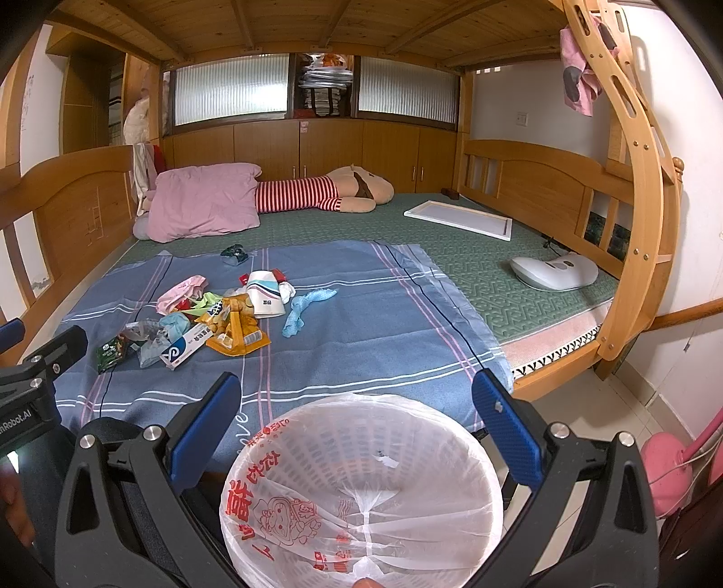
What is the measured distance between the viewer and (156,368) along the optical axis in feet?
1.275

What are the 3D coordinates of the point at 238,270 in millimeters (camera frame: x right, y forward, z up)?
(-329, 717, 66)

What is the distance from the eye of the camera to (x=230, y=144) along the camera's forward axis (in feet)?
4.291

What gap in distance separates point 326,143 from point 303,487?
1634mm

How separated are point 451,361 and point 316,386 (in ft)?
0.756

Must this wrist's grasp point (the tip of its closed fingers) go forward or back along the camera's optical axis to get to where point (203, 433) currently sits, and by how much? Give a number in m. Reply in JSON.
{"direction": "back", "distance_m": 0.054}

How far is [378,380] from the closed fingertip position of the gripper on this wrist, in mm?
307

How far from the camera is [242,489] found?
230mm

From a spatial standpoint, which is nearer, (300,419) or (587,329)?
(300,419)

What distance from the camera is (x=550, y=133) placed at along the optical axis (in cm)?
98.4

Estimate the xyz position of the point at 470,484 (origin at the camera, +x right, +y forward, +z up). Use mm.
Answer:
(124, 236, -209)

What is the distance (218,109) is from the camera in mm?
1228

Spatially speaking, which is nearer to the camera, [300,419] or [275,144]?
[300,419]

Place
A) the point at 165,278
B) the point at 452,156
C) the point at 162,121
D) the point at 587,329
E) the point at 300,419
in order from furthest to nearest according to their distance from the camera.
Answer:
the point at 452,156, the point at 162,121, the point at 165,278, the point at 587,329, the point at 300,419

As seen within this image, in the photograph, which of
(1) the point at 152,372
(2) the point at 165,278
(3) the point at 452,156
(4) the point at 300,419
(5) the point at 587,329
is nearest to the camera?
(4) the point at 300,419

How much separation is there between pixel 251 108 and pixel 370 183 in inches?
34.84

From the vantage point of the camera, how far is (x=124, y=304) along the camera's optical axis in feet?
1.713

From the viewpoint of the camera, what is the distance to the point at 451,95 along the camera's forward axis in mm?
1498

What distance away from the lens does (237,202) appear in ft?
3.446

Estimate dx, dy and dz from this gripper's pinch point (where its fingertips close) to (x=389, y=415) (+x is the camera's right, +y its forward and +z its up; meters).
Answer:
(0.037, 0.182, -0.109)

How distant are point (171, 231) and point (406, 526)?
3.842ft

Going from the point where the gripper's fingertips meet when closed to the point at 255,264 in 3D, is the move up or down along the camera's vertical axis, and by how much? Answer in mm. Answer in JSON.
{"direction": "up", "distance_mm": 120}

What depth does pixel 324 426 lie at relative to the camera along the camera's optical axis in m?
0.317

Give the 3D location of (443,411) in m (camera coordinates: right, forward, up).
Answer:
(0.134, 0.393, -0.183)

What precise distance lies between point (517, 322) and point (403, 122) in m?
1.528

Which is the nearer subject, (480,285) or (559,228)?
(480,285)

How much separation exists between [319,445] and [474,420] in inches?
10.36
